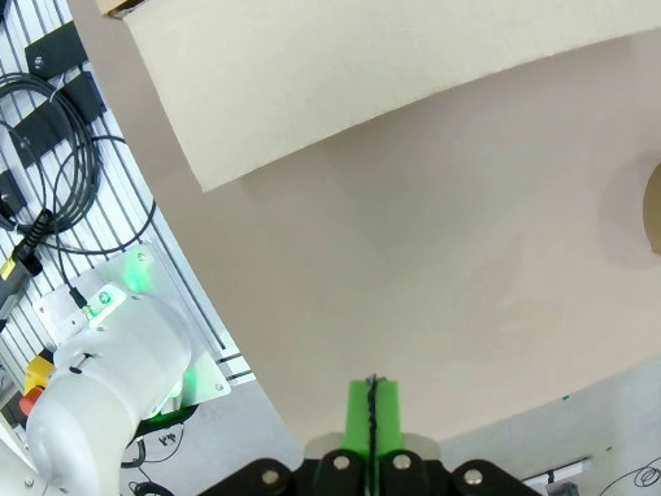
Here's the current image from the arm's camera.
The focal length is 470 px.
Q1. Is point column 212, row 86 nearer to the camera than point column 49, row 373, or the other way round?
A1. point column 212, row 86

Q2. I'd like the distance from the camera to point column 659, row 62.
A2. 32 cm

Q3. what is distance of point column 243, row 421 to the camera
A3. 154 cm

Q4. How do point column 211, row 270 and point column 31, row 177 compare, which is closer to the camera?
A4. point column 211, row 270

